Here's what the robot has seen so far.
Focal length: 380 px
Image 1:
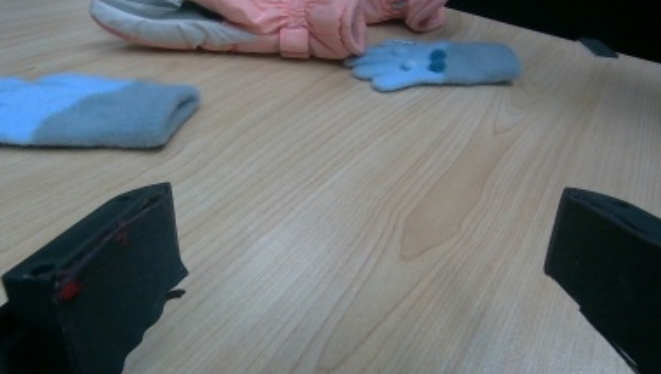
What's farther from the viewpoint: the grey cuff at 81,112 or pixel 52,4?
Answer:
pixel 52,4
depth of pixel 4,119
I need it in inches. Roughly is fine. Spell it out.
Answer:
eight inches
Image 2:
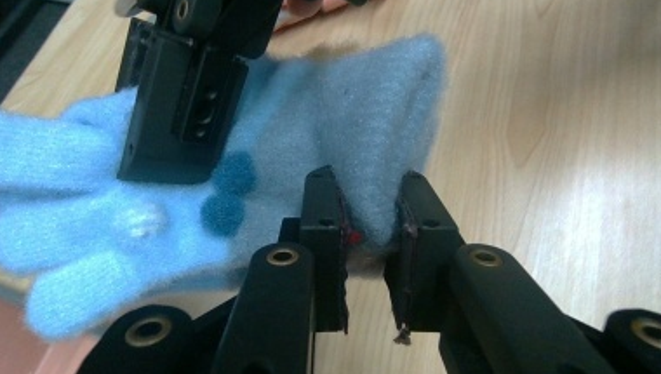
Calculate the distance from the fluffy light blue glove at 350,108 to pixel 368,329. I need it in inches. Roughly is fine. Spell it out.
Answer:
six inches
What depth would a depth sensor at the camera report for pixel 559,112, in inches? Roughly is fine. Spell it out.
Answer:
ten inches
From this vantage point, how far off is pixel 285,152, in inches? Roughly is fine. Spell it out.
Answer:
four inches
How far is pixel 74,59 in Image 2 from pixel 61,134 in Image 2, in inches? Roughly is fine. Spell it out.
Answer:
fourteen inches
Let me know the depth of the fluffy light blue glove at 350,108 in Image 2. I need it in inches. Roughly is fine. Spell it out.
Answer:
four inches
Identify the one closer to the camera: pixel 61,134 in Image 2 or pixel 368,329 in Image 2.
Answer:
pixel 61,134 in Image 2
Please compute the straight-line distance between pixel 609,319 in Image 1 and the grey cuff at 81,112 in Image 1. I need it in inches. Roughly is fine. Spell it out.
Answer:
nine inches
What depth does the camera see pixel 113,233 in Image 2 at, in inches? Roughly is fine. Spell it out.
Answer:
four inches
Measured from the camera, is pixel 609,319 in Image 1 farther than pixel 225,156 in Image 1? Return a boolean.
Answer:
false
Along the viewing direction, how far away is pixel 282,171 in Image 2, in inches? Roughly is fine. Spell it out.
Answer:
four inches
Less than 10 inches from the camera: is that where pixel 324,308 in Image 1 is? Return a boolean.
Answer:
true
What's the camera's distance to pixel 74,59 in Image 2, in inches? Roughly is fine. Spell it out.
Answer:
fifteen inches
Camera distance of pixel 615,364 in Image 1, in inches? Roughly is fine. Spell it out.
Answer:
five inches
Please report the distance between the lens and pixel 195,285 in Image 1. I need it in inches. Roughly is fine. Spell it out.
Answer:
six inches
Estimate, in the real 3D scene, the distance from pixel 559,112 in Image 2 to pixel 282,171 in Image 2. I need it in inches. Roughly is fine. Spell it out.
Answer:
nine inches
